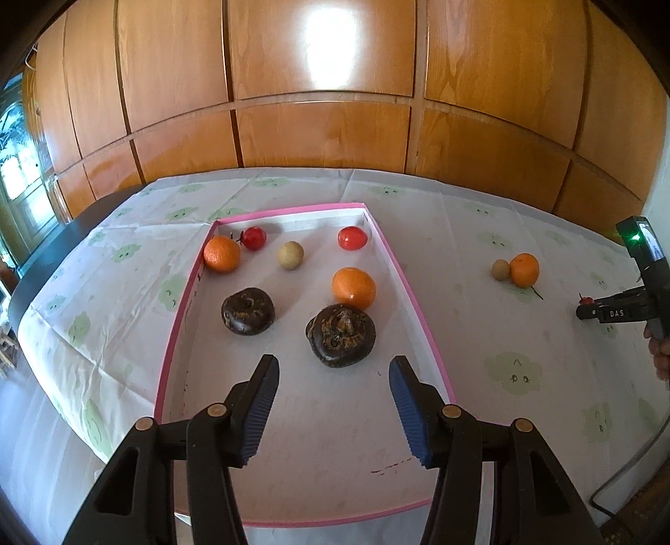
estimated width of the pale round fruit	2.6 cm
the pink-rimmed tray camera distance	21.2 cm
the pale round fruit z distance from camera	24.2 cm
